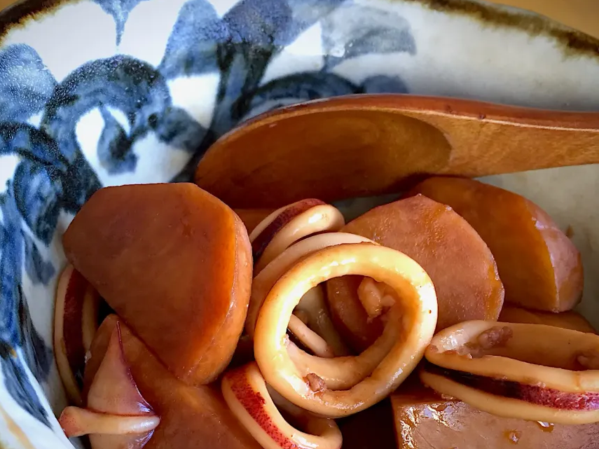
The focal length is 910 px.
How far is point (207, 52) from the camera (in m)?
0.224
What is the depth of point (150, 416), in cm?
19.3
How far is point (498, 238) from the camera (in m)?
0.232
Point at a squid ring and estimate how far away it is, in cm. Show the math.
Location: (389, 363)
Opposite edges: (267, 382), (424, 272)
Size in the image = sqrt((424 - 267)^2 + (382 - 272)^2) = 192 px
Real size: about 4.2 cm
Distance from the camera = focal length * real size / size in the image = 910 * 4.2 / 192 = 19.9 cm
